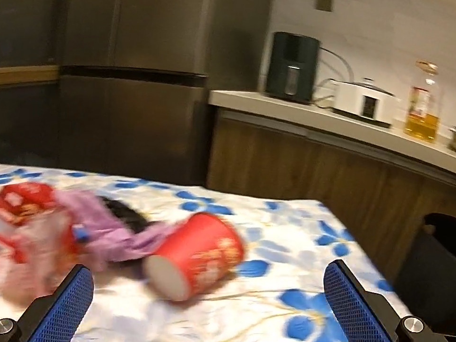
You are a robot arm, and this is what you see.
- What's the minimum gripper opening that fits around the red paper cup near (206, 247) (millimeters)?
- 61 mm
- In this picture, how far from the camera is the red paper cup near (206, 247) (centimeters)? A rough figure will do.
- 26 cm
